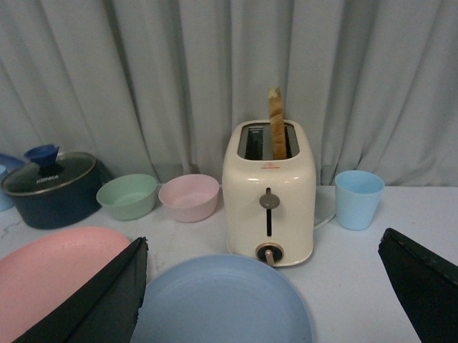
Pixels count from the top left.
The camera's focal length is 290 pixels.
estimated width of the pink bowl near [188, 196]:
4.5 in
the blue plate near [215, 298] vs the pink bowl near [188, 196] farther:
The pink bowl
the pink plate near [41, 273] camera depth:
17.5 in
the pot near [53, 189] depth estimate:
20.0 in
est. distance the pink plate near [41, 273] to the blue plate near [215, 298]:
11.2 in
